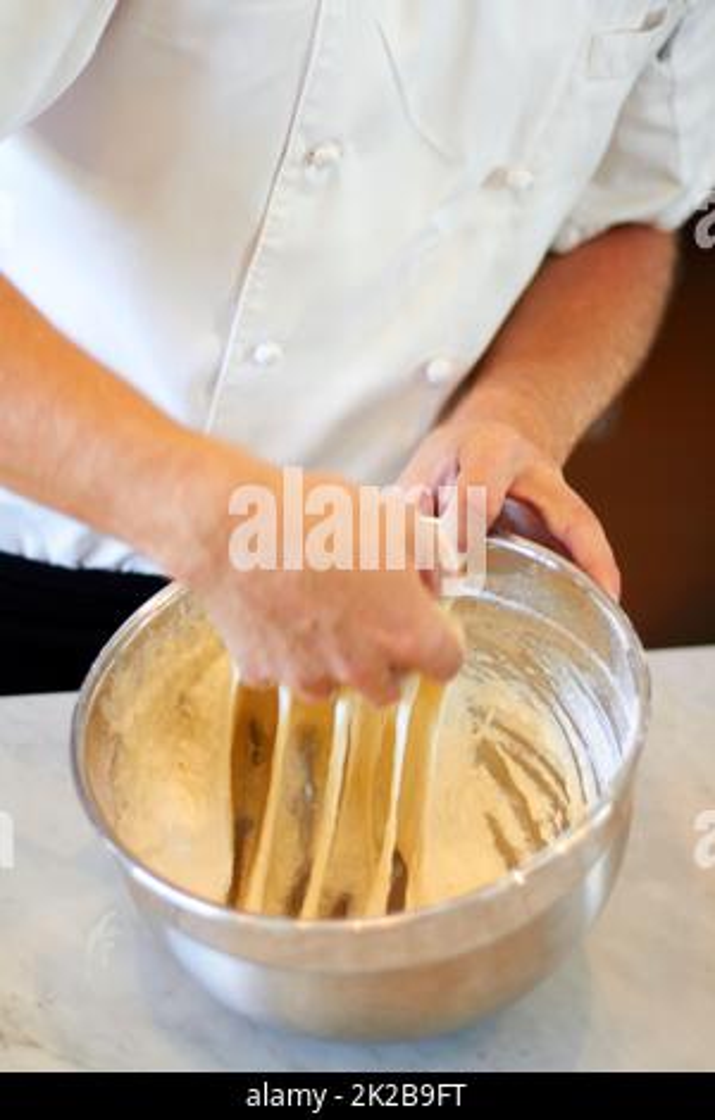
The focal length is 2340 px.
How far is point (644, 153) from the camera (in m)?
1.90
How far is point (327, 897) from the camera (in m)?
1.53
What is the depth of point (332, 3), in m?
1.55
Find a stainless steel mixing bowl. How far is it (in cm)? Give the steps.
Position in the image: (461, 930)
Opposite edges: (203, 982), (647, 673)
Span in the image = sqrt((647 - 203)^2 + (982 - 673)^2) = 541 px
Actual span ≈ 32.0 cm
Distance from the camera = focal length * actual span / span in the image = 2340 * 32.0 / 541 = 138.4 cm
